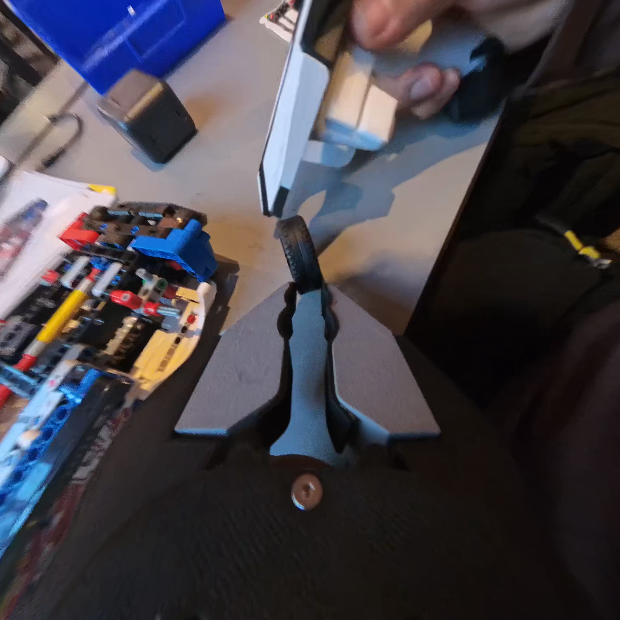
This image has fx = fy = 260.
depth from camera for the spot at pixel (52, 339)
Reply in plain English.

From the lens, the spot at pixel (52, 339) is about 143 mm away.

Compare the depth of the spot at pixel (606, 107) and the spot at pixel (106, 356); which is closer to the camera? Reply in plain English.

Comparing how far the spot at pixel (606, 107) and the spot at pixel (106, 356) are from the camera, the nearer is the spot at pixel (106, 356).

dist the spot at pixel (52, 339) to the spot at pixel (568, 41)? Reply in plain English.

The Euclidean distance from the spot at pixel (52, 339) to the spot at pixel (568, 41) measures 320 mm.

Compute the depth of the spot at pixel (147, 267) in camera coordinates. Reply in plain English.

The depth at the spot at pixel (147, 267) is 159 mm.

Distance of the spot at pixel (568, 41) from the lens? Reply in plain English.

The spot at pixel (568, 41) is at a depth of 137 mm.

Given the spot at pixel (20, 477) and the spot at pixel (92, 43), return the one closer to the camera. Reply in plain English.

Of the two, the spot at pixel (20, 477) and the spot at pixel (92, 43), the one nearest the camera is the spot at pixel (20, 477).

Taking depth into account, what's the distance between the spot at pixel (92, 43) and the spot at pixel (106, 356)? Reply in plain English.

Measured in 3D, the distance from the spot at pixel (92, 43) to the spot at pixel (106, 356) is 629 mm.

